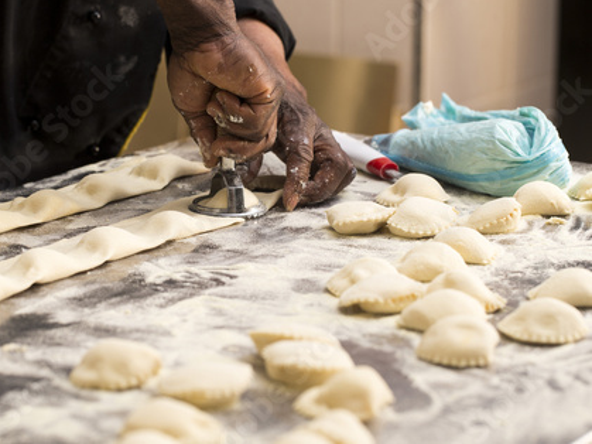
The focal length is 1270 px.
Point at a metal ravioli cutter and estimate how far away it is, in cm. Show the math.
Position in the image: (232, 195)
Edges: (212, 184), (260, 215)
Size in the image = √((260 - 212)² + (215 - 184)²) = 57 px
Physical size ≈ 5.5 cm
Depth = focal length · physical size / size in the image = 1270 · 5.5 / 57 = 122.5 cm
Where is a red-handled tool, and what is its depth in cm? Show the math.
Position in the image: (368, 157)
Edges: (332, 133), (399, 177)
Size in the image = √((399 - 332)² + (177 - 133)²) = 80 px
Physical size ≈ 8.4 cm
Depth = focal length · physical size / size in the image = 1270 · 8.4 / 80 = 133.3 cm
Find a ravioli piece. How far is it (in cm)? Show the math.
Position in the image: (348, 395)
Edges: (293, 403), (390, 389)
Size in the image = √((390 - 293)² + (403 - 389)²) = 98 px
Physical size ≈ 6.7 cm
Depth = focal length · physical size / size in the image = 1270 · 6.7 / 98 = 86.8 cm
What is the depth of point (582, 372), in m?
0.91
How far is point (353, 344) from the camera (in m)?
0.95
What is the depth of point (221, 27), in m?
1.15
